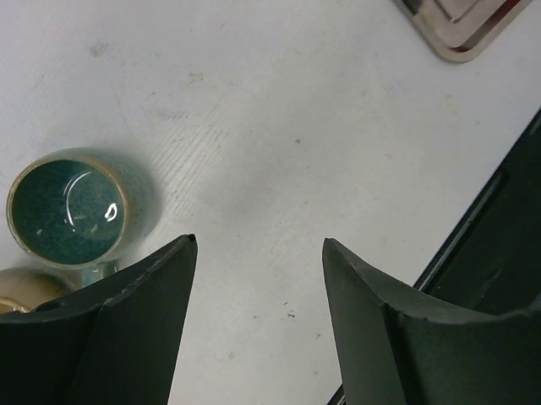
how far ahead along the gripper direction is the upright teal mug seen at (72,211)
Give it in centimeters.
Depth-wise, along the approach, the upright teal mug seen at (72,211) lies in front of the fingers by 12.0 centimeters.

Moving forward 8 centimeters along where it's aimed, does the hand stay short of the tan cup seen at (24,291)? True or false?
false

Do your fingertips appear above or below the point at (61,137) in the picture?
In the picture, the fingertips are below the point at (61,137).

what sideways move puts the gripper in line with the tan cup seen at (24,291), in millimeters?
The side offset from the fingertips to the tan cup seen at (24,291) works out to 195 millimeters to the left.

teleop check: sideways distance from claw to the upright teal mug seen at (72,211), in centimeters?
I need to move sideways to line up with the upright teal mug seen at (72,211), and the move is 19.3 centimeters to the left.

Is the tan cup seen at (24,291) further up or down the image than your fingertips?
The tan cup seen at (24,291) is further down in the image.

